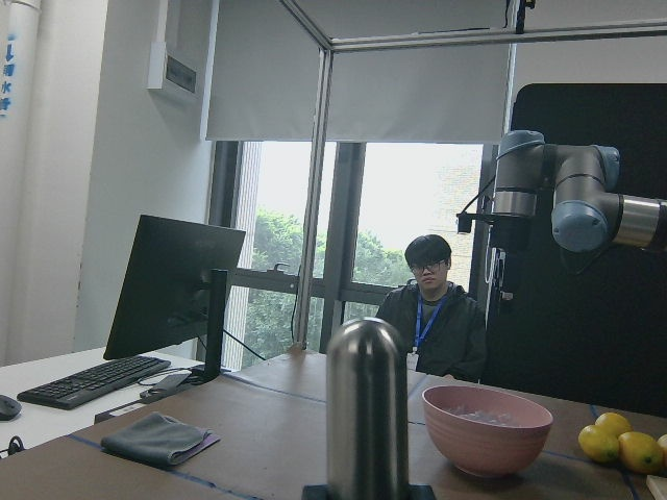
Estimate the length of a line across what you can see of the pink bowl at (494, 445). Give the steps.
Real size ≈ 16.9 cm
Edge pixels: (425, 413), (541, 449)
Size in pixels = √((541 − 425)² + (449 − 413)²) = 121 px
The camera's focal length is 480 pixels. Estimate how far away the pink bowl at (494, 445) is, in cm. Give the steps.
Depth = focal length × real size / size in pixels = 480 × 16.9 / 121 = 67.0 cm
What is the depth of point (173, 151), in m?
2.700
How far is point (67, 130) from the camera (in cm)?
223.2
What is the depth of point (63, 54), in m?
2.243
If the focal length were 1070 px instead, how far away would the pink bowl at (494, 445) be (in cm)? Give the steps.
Depth = focal length × real size / size in pixels = 1070 × 16.9 / 121 = 149.4 cm
